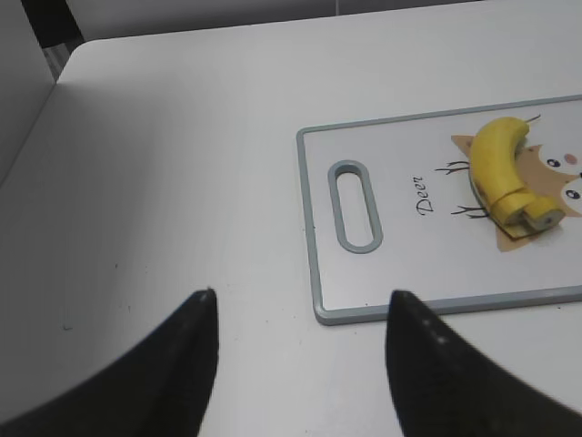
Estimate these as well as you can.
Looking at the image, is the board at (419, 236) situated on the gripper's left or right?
right
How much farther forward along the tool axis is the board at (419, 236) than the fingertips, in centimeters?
25.4
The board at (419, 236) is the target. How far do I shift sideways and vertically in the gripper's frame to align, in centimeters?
right by 10.5 / down by 8.9
